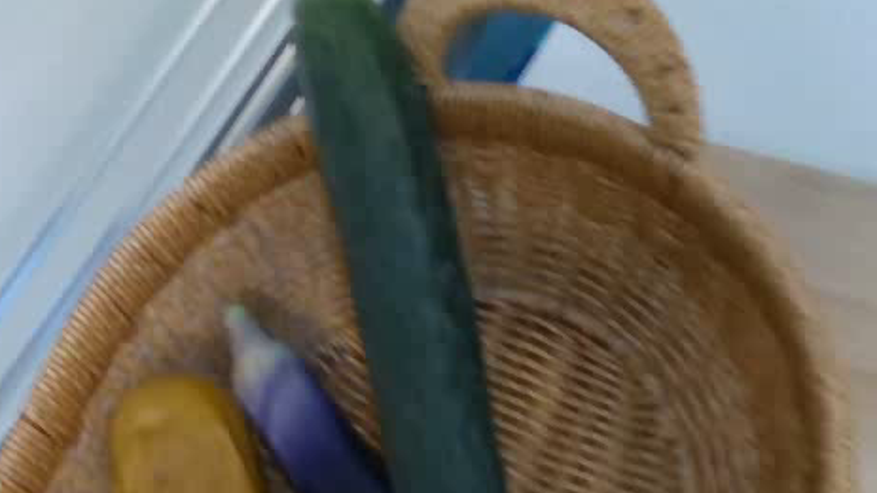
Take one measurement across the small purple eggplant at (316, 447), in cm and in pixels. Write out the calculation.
True size ≈ 2.9 cm
Endpoints: (282, 470), (351, 426)
Apparent size = √((351 − 282)² + (470 − 426)²) = 82 px
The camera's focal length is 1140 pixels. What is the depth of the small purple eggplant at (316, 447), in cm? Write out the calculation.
Depth = focal length × true size ÷ apparent size = 1140 × 2.9 ÷ 82 = 40.3 cm
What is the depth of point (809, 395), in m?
0.346
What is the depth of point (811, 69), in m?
0.465
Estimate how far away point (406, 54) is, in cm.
36.5
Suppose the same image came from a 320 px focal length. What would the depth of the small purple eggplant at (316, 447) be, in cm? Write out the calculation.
Depth = focal length × true size ÷ apparent size = 320 × 2.9 ÷ 82 = 11.3 cm
